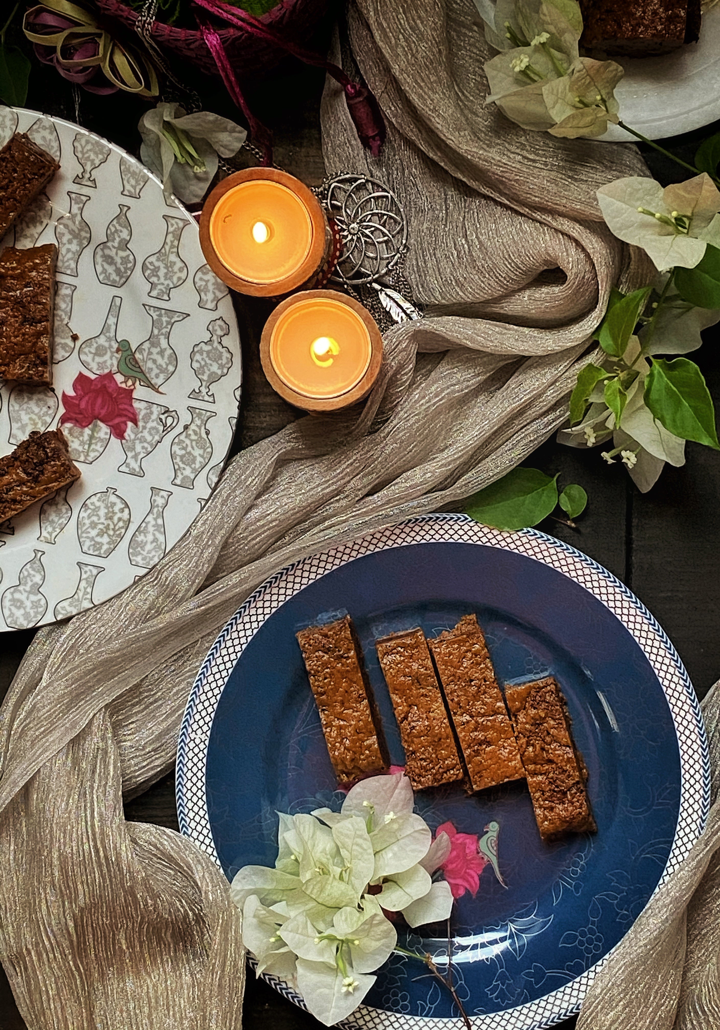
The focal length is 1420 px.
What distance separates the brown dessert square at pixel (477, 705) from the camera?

about 62.2cm

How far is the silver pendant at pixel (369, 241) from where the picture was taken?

about 63.2cm

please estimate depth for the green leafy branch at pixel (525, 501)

about 62.2cm

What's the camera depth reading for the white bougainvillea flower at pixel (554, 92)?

about 57.3cm

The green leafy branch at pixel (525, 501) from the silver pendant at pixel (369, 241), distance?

about 13.5cm

